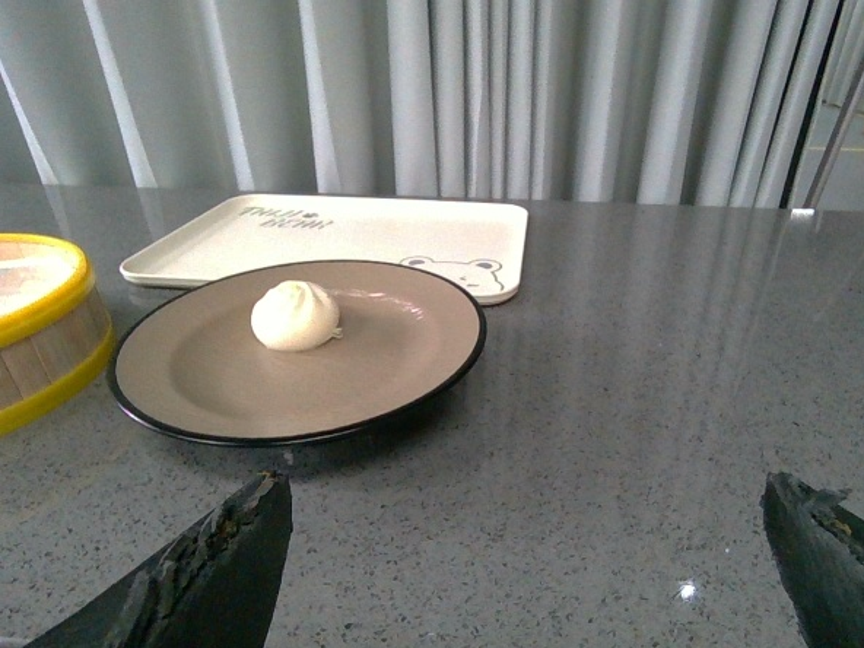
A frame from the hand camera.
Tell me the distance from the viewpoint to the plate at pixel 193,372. 35.6 centimetres
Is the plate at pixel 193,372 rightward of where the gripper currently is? no
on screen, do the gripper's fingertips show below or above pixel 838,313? below
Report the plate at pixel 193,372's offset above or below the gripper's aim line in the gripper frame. down: 11.7 centimetres
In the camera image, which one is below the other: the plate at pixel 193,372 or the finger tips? the finger tips
